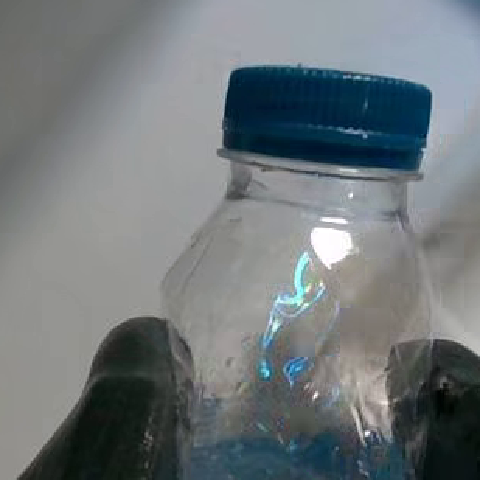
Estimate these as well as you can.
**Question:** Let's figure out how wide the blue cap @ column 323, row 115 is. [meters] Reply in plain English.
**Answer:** I'd put it at 0.011 m.

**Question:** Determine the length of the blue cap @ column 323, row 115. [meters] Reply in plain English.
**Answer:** Around 0.028 m, longest side.

